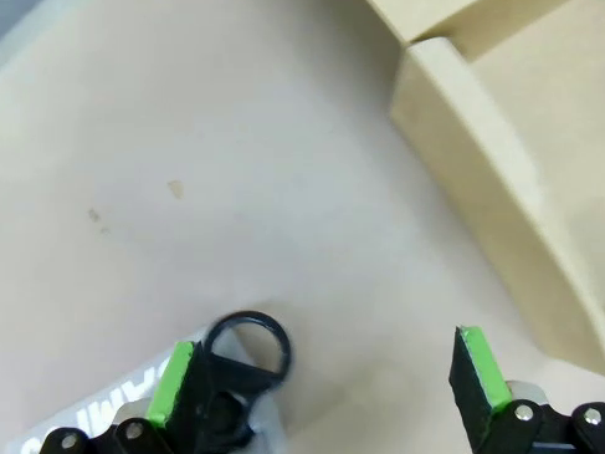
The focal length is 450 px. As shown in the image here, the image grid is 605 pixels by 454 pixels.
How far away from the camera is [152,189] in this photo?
277 millimetres

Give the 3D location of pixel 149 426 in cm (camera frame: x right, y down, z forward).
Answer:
(-3.5, 4.7, 9.4)

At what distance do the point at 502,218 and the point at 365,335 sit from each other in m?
0.105

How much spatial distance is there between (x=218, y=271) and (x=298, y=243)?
5.2 centimetres

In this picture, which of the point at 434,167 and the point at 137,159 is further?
the point at 137,159

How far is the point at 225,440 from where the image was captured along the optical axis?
0.588ft

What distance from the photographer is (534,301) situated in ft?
0.719

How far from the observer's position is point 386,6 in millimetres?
185

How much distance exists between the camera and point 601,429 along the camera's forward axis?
78mm

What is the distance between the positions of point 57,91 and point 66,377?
20.8cm

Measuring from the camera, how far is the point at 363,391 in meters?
0.252

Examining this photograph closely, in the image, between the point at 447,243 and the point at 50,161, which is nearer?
the point at 447,243

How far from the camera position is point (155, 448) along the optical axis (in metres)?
0.087

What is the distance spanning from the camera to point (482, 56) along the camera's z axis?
0.265 metres

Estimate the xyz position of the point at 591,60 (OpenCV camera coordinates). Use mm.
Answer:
(207, -116, 258)

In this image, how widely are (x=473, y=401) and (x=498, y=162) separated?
0.105 metres

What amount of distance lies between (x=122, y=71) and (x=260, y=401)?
0.239 m

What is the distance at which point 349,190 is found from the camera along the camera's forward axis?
0.871ft

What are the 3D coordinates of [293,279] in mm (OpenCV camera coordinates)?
(-5, 31, 263)

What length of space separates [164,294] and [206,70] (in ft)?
0.487
